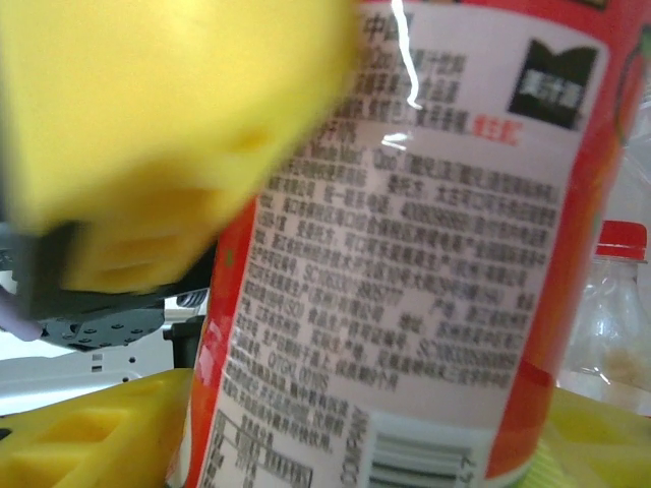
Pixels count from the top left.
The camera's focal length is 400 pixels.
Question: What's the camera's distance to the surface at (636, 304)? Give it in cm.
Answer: The camera sees the surface at (636, 304) at a depth of 20.8 centimetres.

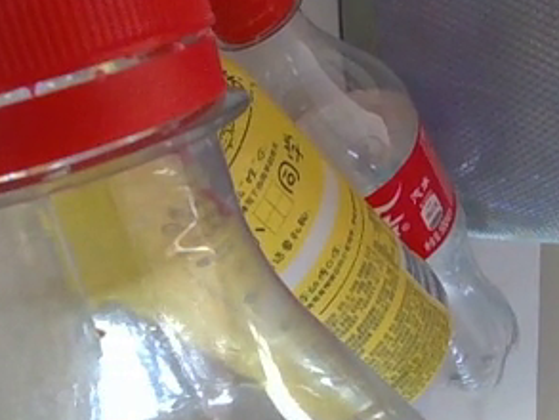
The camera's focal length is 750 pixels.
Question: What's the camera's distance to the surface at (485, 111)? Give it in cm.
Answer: The camera sees the surface at (485, 111) at a depth of 33.0 centimetres.

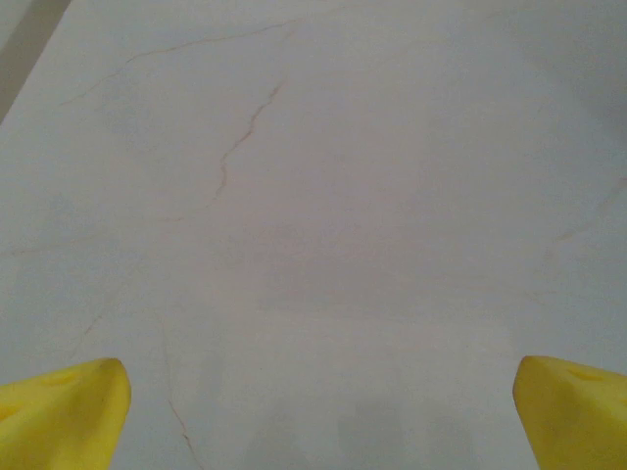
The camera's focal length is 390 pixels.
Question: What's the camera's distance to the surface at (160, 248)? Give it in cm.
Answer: The camera sees the surface at (160, 248) at a depth of 21.5 centimetres.

